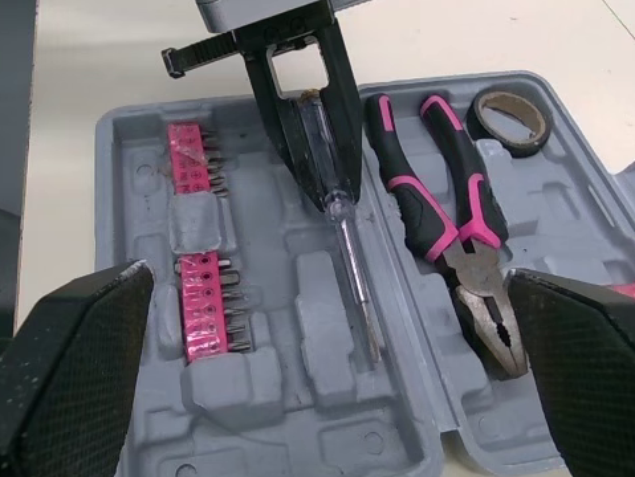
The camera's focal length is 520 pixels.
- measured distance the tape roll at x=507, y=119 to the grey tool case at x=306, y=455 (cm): 20.6
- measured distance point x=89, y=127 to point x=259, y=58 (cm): 12.0
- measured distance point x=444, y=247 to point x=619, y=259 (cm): 9.2
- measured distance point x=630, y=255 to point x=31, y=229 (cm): 28.3
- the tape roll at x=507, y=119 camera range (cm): 28.8
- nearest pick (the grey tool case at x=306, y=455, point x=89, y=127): grey tool case at x=306, y=455
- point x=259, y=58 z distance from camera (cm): 20.4
